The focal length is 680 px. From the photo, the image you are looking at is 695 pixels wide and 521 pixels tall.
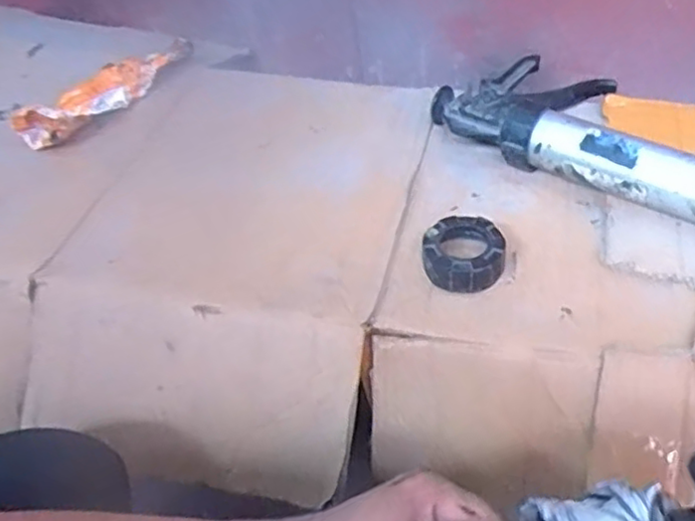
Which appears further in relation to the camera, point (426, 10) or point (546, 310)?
point (426, 10)

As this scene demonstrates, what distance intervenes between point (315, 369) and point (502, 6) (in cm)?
48.1

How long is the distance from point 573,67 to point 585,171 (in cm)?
25.7

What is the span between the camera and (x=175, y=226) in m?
0.610

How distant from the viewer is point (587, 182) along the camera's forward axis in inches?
22.65

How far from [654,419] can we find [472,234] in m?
0.202

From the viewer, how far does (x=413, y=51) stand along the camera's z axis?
82.5cm

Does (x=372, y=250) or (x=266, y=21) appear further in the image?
(x=266, y=21)

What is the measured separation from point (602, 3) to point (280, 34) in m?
0.391

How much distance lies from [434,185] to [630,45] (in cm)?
31.1

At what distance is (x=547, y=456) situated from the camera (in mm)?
482

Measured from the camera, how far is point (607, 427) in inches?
18.22

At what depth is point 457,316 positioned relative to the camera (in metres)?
0.512

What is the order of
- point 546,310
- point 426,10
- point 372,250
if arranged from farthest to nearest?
point 426,10
point 372,250
point 546,310

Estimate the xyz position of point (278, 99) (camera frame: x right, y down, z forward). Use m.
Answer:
(-0.068, -0.168, 0.730)

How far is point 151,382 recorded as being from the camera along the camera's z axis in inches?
21.88

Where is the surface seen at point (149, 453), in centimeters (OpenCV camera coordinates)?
(-14.9, 15.0, 56.3)

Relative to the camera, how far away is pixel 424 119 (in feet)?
2.231

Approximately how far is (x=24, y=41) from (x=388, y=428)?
613mm

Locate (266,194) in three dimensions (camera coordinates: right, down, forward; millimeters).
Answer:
(-69, -60, 631)

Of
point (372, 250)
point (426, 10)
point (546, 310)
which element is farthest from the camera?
point (426, 10)

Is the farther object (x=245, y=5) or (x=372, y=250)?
(x=245, y=5)

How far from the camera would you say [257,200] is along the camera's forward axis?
625 mm
